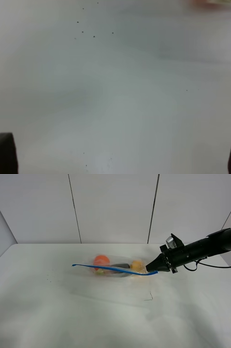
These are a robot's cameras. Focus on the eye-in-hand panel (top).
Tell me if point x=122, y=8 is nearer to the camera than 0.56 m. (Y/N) Y
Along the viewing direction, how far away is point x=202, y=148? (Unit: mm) about 342 mm
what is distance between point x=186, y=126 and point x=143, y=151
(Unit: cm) about 6.2 cm
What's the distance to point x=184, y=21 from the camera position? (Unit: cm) about 37.9 cm
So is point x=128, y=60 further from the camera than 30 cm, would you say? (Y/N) Y
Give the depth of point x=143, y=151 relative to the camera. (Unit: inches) about 13.6 in
